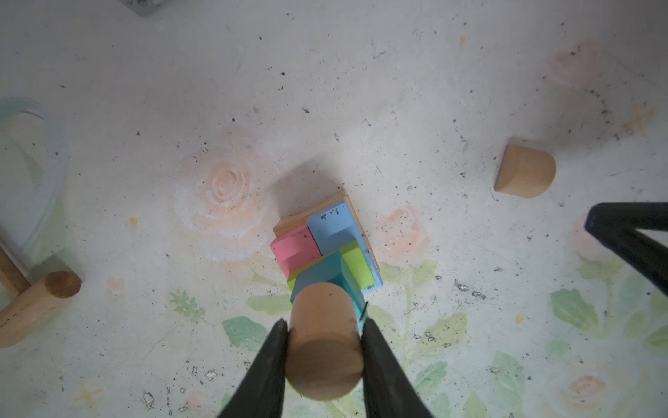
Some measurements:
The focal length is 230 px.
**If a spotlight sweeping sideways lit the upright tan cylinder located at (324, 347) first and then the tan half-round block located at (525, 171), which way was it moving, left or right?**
right

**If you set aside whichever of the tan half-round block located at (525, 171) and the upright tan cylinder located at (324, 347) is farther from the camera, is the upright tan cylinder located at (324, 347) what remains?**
yes

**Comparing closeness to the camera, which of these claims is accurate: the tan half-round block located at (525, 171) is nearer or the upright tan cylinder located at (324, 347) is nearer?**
the upright tan cylinder is nearer

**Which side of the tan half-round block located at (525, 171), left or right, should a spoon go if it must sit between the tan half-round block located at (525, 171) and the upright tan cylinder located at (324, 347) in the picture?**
left

